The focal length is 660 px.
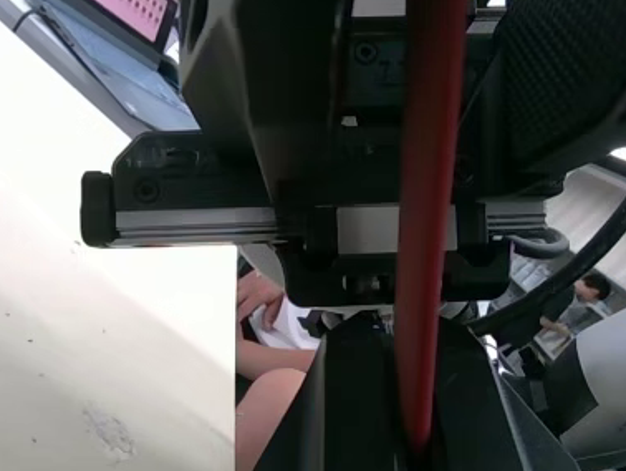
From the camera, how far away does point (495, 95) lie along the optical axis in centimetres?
9.6

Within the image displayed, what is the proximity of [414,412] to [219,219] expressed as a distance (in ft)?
0.188

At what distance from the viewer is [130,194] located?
0.111m

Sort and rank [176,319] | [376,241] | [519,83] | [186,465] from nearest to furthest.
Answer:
[519,83], [376,241], [186,465], [176,319]

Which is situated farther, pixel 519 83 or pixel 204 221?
pixel 204 221

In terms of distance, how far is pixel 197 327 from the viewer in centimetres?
37.9

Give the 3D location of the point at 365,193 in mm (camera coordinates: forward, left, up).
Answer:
(107, -9, 7)

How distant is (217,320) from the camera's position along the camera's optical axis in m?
0.408

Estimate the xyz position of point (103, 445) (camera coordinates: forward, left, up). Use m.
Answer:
(0.245, 0.079, -0.079)

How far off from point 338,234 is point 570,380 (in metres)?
0.210

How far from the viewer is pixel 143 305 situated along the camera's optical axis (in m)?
0.348

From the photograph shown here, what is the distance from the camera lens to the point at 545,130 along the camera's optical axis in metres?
0.076

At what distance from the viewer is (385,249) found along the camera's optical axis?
109mm

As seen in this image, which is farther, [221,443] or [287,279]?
[221,443]

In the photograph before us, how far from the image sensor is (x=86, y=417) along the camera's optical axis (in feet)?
0.819

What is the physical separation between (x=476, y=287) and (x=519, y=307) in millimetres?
80

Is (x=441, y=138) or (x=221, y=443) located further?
(x=221, y=443)

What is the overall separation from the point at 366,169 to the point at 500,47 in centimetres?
2.9

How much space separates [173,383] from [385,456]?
0.269 metres

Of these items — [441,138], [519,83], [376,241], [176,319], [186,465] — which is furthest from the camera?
[176,319]

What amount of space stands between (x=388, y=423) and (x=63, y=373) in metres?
0.226

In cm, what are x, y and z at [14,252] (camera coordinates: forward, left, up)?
(29.6, 13.3, -0.8)

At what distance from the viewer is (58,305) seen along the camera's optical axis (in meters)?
0.291
